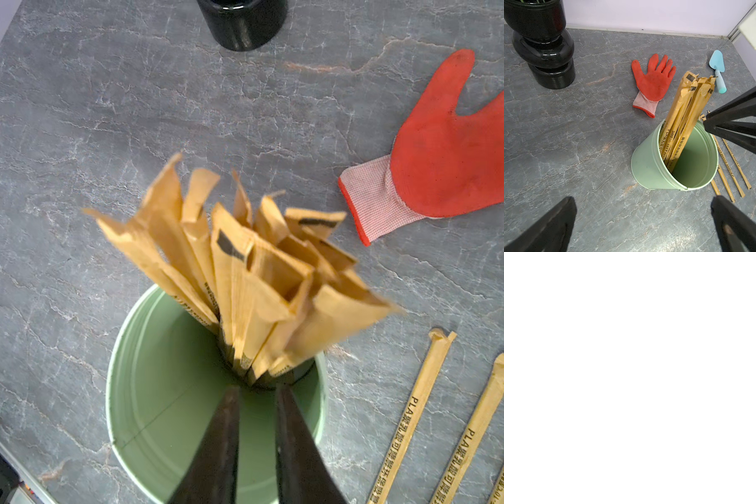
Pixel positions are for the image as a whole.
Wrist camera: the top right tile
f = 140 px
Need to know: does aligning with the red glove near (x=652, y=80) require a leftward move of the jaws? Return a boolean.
false
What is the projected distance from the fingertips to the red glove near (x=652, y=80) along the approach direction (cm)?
Still 37.7 cm.
